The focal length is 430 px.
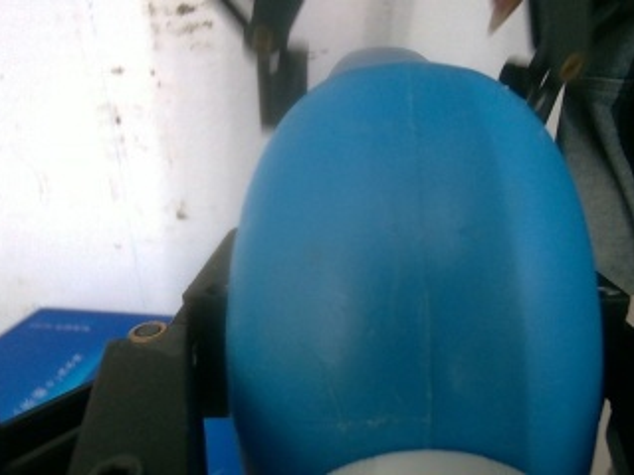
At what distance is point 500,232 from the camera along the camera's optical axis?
6.3 cm

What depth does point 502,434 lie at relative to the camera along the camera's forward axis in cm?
5.9

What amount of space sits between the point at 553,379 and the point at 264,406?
43mm

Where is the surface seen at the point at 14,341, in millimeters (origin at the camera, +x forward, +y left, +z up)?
(310, 209, -72)

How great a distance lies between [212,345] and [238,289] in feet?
0.05

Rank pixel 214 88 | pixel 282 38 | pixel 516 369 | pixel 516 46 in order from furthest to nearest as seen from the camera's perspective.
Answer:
pixel 214 88, pixel 516 46, pixel 282 38, pixel 516 369

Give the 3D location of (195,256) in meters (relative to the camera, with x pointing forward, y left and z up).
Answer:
(0.327, 0.090, -0.014)

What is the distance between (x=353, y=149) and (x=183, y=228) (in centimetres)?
27.0

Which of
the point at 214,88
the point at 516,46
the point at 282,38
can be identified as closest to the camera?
the point at 282,38

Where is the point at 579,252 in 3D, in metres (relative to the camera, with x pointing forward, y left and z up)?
(0.065, -0.042, -0.002)

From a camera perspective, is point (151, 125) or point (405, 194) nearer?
point (405, 194)

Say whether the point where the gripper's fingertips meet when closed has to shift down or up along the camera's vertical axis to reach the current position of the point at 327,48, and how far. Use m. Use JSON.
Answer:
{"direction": "up", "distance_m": 0.125}

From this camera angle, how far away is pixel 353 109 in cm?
7.4

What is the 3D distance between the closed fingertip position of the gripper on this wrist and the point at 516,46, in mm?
216

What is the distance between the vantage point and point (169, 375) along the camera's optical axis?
0.07 m

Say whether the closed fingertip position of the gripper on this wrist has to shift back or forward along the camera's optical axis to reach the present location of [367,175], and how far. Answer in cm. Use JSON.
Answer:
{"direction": "back", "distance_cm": 4.5}

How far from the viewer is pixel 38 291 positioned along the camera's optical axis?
35.1 cm

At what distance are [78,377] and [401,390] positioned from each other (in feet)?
0.90

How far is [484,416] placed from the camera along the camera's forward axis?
0.194 ft

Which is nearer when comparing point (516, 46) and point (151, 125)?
point (516, 46)

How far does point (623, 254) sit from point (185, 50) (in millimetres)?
390

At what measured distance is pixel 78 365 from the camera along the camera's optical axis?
28.5cm

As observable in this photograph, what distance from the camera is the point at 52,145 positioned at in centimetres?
30.7

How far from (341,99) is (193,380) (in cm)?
5.2

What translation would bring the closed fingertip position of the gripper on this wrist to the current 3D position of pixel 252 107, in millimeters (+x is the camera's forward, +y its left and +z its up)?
(171, 58, 92)

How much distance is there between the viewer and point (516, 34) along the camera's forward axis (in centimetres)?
25.2

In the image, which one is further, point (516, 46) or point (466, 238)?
point (516, 46)
